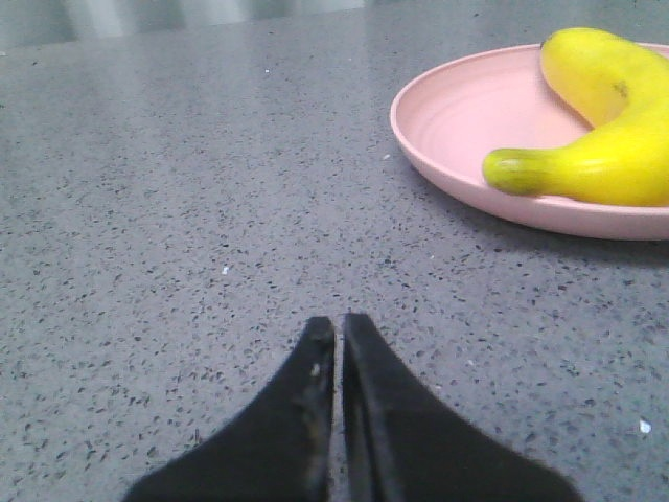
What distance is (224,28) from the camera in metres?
0.596

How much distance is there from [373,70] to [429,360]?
1.011 ft

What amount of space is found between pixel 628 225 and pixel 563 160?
0.106ft

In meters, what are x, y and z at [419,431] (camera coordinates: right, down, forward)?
(0.011, 0.027, 0.069)

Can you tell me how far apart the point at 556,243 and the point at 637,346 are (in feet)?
0.193

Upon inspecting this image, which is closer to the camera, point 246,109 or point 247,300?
point 247,300

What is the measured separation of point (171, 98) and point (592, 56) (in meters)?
0.299

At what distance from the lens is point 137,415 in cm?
16.5

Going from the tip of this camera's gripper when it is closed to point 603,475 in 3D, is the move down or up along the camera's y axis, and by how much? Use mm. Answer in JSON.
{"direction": "down", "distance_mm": 32}

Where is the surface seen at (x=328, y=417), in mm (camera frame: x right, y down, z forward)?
(-1, 31, 85)

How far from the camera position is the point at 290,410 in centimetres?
7.6

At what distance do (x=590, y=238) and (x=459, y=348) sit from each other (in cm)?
8.7

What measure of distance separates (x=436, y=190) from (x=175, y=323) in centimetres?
14.1

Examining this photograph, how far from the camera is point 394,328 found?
0.186 meters

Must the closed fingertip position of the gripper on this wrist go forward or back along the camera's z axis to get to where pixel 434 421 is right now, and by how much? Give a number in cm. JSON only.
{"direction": "back", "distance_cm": 4.5}

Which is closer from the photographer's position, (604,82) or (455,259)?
(455,259)

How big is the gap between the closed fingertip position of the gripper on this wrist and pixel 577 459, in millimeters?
77

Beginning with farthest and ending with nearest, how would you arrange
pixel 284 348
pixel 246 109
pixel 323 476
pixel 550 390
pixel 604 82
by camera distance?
pixel 246 109 > pixel 604 82 > pixel 284 348 > pixel 550 390 > pixel 323 476

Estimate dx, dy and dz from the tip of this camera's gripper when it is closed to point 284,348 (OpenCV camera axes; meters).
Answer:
(-0.017, 0.009, 0.066)

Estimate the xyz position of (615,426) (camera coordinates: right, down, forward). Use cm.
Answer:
(8.0, 5.6, 14.9)

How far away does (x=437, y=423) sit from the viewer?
7.2 centimetres

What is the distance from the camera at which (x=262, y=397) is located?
3.17 inches

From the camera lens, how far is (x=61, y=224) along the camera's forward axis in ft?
0.867

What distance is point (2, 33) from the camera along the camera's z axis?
62.4 centimetres

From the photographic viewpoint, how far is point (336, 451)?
0.499ft

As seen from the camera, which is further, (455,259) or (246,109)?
(246,109)

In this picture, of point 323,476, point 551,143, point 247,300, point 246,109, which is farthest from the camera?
point 246,109
